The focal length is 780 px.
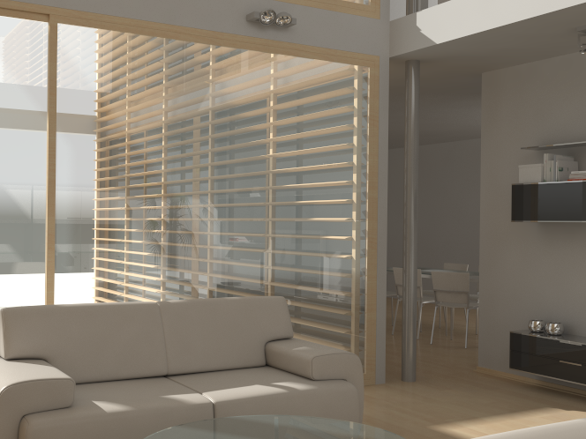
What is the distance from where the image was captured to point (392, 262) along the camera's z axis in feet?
46.5

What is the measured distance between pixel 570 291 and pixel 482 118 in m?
1.78

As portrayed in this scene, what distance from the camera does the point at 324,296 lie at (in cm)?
616

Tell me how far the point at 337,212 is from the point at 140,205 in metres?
1.64

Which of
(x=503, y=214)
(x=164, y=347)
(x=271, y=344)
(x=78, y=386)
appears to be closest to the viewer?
(x=78, y=386)

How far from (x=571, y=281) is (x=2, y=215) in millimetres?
4290

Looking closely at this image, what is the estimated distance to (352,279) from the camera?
6308mm

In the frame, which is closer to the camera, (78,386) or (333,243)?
(78,386)

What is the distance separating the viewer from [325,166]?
6.17 metres

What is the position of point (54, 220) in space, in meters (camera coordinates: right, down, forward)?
(-1.55, 0.01, 5.06)

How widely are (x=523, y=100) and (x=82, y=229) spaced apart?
12.6 feet

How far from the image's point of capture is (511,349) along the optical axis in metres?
6.37

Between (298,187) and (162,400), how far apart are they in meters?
2.54

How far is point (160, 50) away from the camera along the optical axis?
5.44 m

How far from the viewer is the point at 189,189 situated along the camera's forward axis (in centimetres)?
556

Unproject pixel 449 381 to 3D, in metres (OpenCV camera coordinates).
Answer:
(1.32, 1.37, 6.61)

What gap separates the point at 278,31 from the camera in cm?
594

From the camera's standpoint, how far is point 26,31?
197 inches

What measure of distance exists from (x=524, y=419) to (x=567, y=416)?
33 centimetres

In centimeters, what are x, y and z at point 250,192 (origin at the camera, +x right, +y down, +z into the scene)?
(-32, -20, 582)

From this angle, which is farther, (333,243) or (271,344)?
(333,243)

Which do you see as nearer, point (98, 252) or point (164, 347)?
point (164, 347)

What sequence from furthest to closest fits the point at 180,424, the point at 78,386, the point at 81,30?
1. the point at 81,30
2. the point at 78,386
3. the point at 180,424
